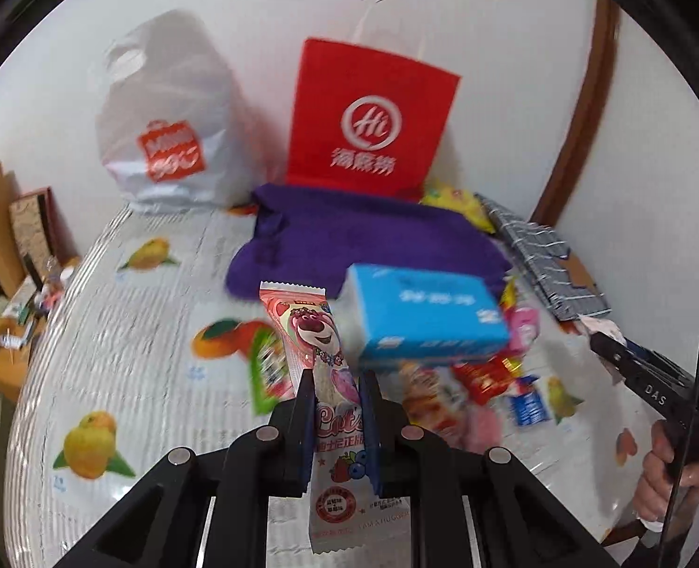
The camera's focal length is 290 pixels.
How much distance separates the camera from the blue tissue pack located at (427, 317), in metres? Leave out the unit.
0.235

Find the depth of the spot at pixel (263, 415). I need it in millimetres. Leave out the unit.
199

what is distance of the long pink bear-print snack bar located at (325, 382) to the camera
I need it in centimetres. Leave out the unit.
10.6

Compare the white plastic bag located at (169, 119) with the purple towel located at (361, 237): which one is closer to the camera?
white plastic bag

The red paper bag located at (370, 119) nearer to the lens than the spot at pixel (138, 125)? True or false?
false

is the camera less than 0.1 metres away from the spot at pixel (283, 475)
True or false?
true

